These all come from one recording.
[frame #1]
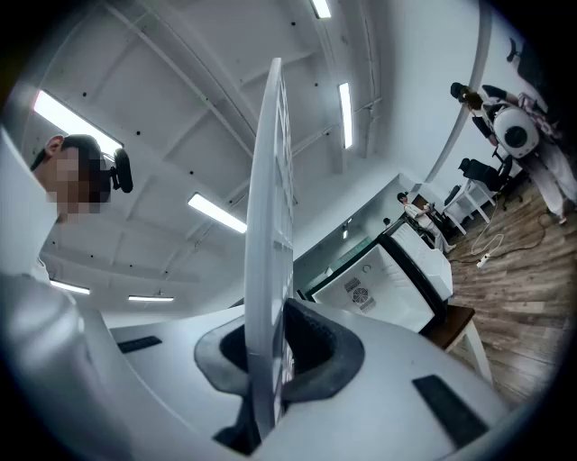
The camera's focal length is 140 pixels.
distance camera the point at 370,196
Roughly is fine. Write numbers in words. Three hundred six centimetres
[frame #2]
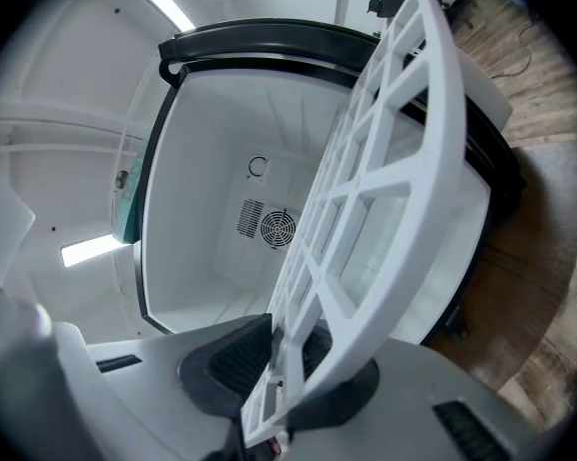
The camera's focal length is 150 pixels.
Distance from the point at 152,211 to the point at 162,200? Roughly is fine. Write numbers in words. Two centimetres
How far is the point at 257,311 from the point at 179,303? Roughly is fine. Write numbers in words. Sixteen centimetres
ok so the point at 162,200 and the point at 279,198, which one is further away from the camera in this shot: The point at 279,198
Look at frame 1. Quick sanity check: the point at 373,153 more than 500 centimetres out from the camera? No
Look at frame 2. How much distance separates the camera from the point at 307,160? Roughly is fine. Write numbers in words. Thirty-two centimetres
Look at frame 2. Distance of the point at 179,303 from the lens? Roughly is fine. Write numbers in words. Twenty-three centimetres
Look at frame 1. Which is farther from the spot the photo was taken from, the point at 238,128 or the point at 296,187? The point at 296,187
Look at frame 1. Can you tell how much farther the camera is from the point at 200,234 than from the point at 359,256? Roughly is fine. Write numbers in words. Two hundred forty centimetres
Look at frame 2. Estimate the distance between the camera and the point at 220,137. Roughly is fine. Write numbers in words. Twenty-three centimetres
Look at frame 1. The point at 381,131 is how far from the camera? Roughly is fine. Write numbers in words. Two hundred fifty-three centimetres
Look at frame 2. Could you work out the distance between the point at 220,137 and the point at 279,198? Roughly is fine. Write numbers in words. Seventeen centimetres
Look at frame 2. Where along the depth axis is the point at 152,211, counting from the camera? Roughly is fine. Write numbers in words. Sixteen centimetres
